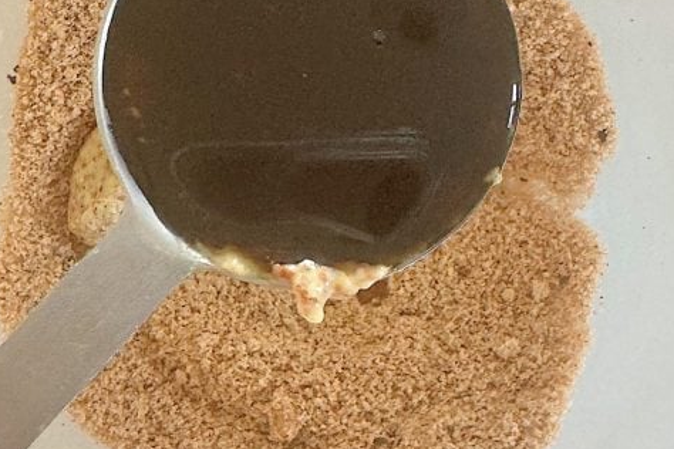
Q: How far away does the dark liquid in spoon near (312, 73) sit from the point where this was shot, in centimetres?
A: 20.5 cm
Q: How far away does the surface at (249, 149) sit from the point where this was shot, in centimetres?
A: 20.3 cm
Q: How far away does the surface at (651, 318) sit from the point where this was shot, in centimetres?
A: 22.5 cm
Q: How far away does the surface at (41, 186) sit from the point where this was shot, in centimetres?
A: 21.7 cm
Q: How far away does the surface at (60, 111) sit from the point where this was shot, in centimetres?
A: 21.6 cm
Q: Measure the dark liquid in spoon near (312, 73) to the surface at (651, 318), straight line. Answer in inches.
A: 2.0 in
